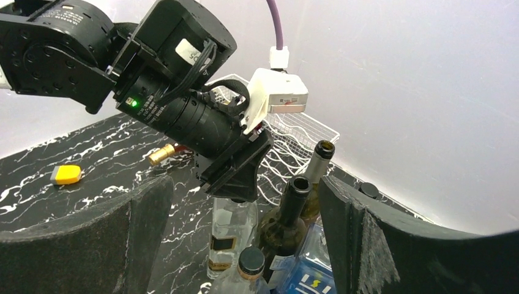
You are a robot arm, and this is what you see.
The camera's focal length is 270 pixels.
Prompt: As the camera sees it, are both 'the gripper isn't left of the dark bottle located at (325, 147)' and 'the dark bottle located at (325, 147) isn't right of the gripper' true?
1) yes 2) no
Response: 2

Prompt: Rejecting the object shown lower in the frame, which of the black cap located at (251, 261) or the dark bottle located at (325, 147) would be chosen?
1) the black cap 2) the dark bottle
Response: 2

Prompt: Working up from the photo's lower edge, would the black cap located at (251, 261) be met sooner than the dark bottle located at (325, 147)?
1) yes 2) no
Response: 1

